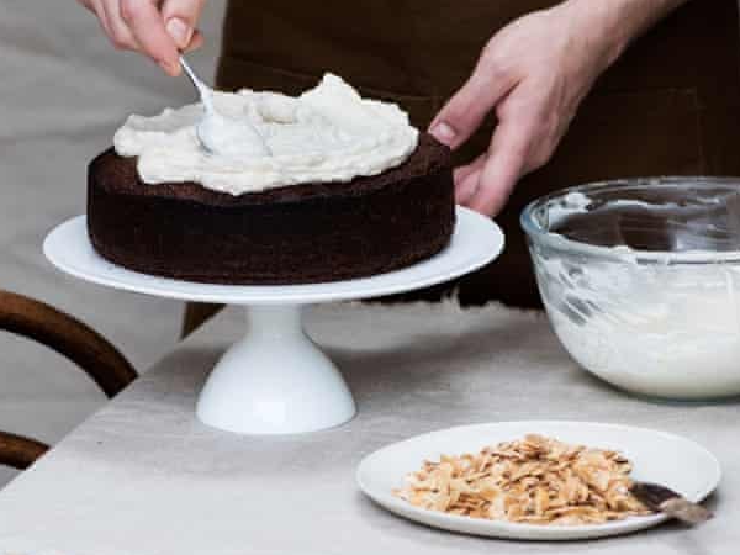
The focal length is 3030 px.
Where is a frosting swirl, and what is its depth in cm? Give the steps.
Pixel: (286, 130)
Edges: (117, 152), (415, 130)
Apparent size = √((415 − 117)² + (152 − 130)²) = 299 px
True size ≈ 19.3 cm
Depth = focal length × true size ÷ apparent size = 3030 × 19.3 ÷ 299 = 195.6 cm
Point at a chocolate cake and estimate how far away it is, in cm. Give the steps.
Pixel: (273, 223)
Edges: (89, 230), (453, 217)
Apparent size = √((453 − 89)² + (230 − 217)²) = 364 px
True size ≈ 22.8 cm
Depth = focal length × true size ÷ apparent size = 3030 × 22.8 ÷ 364 = 189.8 cm
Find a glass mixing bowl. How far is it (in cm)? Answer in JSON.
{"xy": [693, 279], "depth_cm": 185.8}
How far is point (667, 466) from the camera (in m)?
1.774
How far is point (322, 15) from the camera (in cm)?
236.3
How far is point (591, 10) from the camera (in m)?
2.163
